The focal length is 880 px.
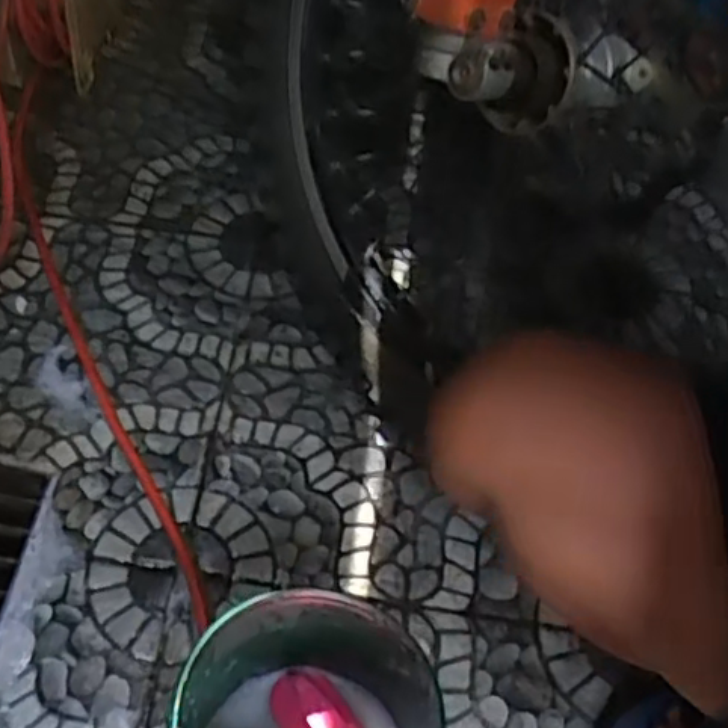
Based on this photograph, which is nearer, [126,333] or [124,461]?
[124,461]

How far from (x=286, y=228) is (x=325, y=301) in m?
0.085

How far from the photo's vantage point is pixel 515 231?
3.410 ft

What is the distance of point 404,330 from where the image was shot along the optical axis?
2.732ft

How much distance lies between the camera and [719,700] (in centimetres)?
47.6

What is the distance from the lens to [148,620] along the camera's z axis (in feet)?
2.470

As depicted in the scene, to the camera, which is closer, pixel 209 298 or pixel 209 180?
pixel 209 298

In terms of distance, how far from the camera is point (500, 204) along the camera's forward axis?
3.468 feet

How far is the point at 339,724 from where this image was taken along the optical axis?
66.4 cm

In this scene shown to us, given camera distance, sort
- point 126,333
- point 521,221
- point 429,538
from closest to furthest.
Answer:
1. point 429,538
2. point 126,333
3. point 521,221

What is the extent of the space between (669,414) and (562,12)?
37.7cm

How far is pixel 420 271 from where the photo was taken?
1006 millimetres

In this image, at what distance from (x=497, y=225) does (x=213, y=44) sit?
48.4 centimetres

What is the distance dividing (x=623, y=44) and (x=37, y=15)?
28.10 inches

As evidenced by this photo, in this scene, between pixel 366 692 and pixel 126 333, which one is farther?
pixel 126 333

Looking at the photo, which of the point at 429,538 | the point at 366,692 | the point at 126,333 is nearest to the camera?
the point at 366,692

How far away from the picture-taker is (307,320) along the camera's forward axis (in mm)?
939

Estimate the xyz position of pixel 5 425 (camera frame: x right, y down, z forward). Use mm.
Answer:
(-357, 61, 852)

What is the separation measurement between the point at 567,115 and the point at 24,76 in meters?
0.743

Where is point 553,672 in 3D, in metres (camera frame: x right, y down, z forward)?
(0.159, 0.262, 0.749)

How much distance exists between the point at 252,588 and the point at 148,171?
1.811ft

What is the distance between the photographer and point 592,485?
46.3 cm

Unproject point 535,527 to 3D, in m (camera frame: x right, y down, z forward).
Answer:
(0.093, 0.090, 0.484)
